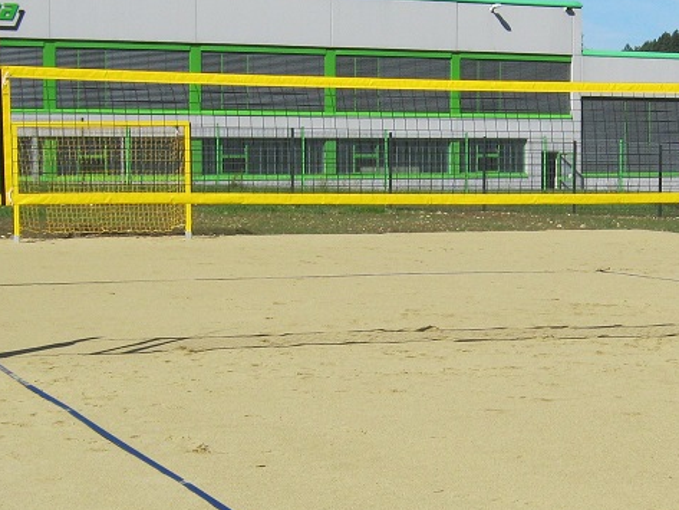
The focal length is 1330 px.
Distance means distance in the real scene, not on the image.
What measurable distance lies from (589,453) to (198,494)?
175 centimetres

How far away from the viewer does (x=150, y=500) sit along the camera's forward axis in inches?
198

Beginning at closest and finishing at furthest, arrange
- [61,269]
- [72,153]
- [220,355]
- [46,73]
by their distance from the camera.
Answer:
[220,355], [46,73], [61,269], [72,153]

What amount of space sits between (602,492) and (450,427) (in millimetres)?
1300

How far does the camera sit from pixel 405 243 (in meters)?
18.4

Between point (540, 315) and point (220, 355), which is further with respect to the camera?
point (540, 315)

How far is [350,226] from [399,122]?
22.7ft

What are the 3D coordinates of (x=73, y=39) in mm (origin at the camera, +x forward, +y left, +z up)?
(36320, 7072, 5774)

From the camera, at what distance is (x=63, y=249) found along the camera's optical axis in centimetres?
1701

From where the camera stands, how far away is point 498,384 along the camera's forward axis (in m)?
7.46

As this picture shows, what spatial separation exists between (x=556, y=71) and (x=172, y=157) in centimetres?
2178

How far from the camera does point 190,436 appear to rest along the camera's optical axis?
6150 mm

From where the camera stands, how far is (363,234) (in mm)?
20174

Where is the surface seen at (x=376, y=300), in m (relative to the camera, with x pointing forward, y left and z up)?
(11.61, -0.33, -0.40)

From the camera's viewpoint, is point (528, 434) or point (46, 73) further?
point (46, 73)

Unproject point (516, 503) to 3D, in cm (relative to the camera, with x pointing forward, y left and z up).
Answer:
(496, -66, -93)

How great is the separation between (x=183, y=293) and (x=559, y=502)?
7.47 metres

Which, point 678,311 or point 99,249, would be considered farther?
point 99,249

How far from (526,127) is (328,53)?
10279 millimetres

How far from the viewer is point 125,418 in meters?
6.53

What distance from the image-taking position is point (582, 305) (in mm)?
11208

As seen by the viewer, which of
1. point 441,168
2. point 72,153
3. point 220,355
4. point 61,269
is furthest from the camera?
point 441,168

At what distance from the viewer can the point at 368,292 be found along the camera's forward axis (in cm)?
1229
